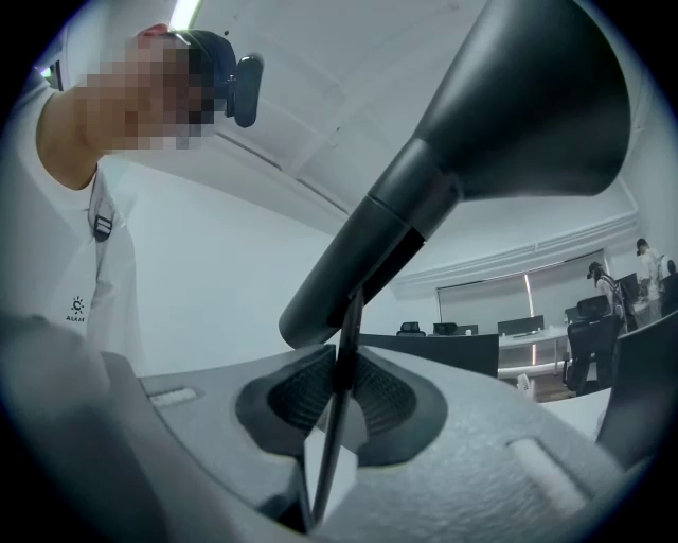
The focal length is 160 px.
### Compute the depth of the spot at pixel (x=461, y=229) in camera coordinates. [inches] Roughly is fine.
103 inches

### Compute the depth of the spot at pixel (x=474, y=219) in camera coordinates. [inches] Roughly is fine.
96 inches

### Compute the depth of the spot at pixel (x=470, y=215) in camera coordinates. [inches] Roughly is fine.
98 inches

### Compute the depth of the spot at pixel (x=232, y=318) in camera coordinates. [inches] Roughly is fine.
49 inches

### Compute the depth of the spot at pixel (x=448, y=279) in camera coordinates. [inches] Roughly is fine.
114 inches

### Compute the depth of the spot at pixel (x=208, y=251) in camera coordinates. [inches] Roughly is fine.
48 inches

